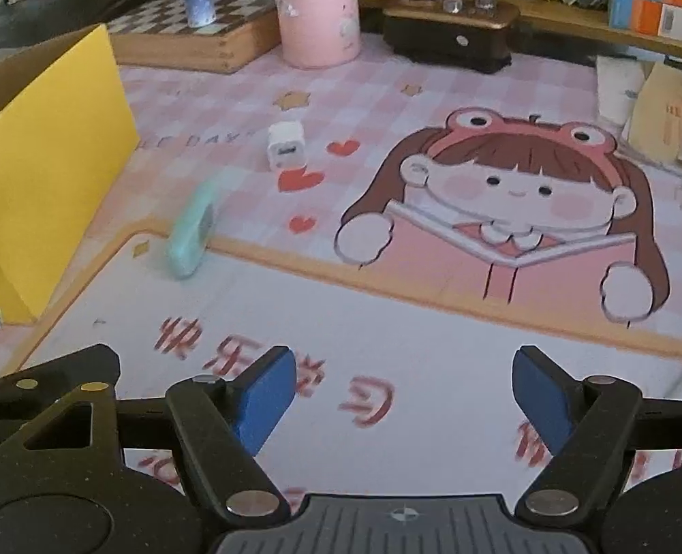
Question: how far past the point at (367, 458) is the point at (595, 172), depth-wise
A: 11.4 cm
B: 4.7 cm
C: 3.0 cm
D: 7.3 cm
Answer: A

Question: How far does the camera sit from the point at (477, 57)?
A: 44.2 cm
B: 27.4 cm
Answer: A

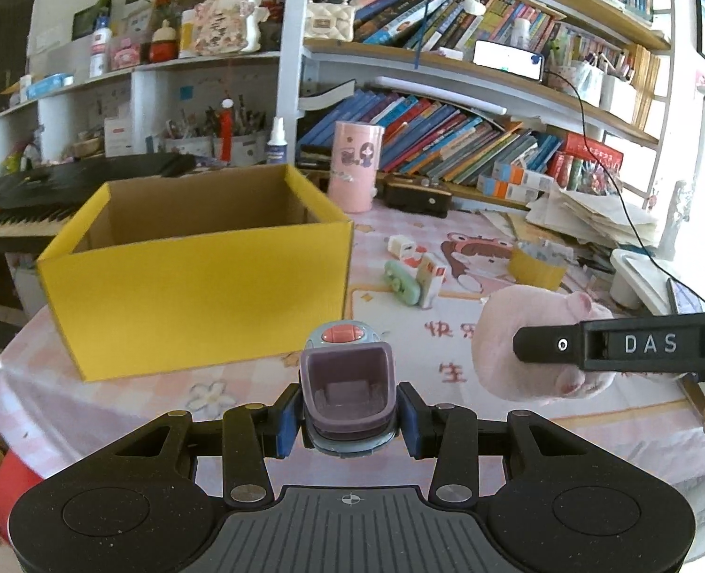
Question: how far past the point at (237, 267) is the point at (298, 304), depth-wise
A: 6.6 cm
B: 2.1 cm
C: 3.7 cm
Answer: C

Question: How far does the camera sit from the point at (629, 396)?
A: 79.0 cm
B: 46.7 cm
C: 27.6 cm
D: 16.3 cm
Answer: C

